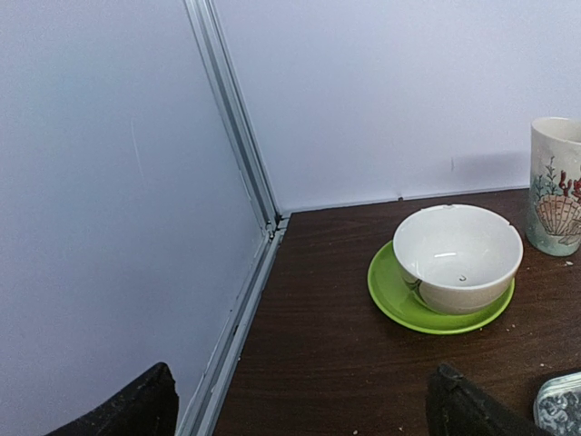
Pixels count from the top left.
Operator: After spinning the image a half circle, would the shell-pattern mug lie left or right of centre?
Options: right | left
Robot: left
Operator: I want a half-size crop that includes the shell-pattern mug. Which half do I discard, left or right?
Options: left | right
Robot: left
